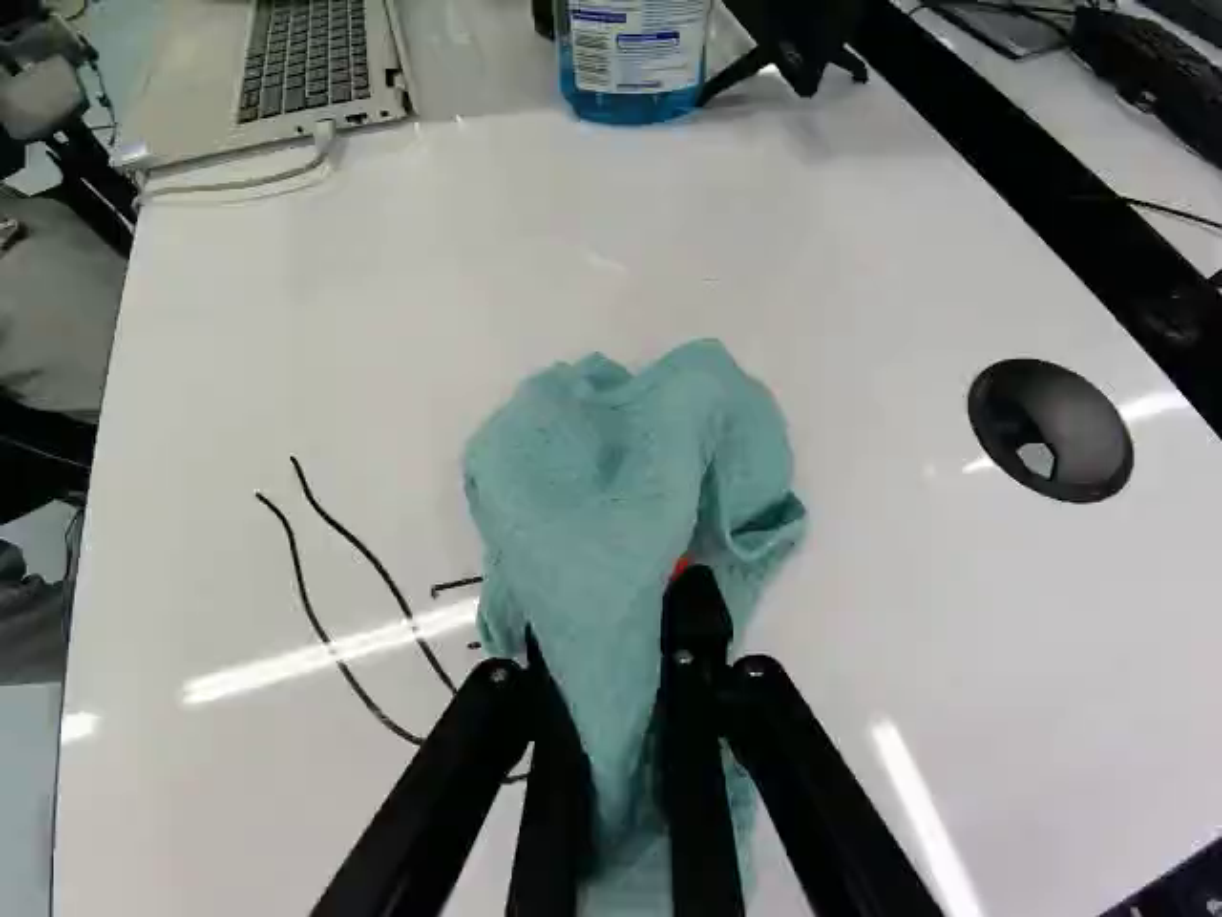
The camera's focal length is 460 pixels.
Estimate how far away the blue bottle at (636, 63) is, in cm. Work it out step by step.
True span ≈ 10.5 cm
Edge pixels: (558, 63), (703, 63)
Span in pixels = 703 - 558 = 145 px
Depth = focal length * true span / span in pixels = 460 * 10.5 / 145 = 33.3 cm
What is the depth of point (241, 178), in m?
0.319
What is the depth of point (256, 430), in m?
0.240
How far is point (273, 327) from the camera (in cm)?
26.7
